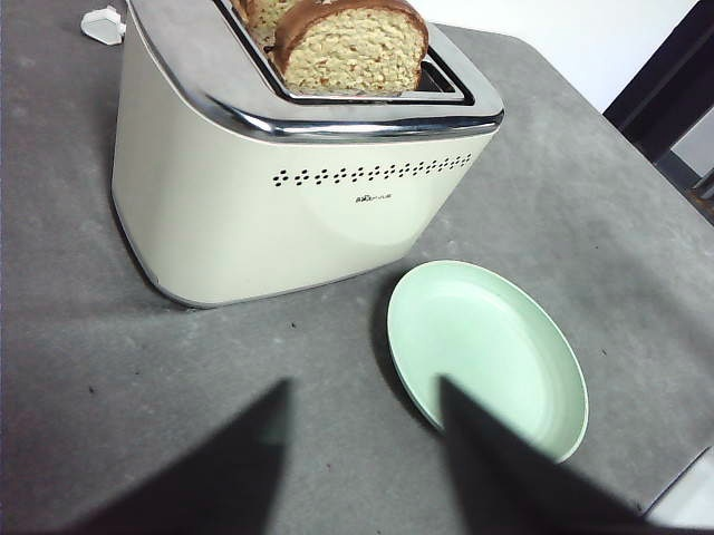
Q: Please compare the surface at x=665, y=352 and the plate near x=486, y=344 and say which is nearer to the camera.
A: plate near x=486, y=344
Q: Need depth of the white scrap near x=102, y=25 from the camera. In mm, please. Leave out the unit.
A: 519
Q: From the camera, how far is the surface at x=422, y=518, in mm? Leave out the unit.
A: 353
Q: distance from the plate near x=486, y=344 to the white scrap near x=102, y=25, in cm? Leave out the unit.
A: 50.3
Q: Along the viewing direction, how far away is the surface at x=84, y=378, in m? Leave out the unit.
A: 0.320
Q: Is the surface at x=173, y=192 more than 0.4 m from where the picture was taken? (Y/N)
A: N
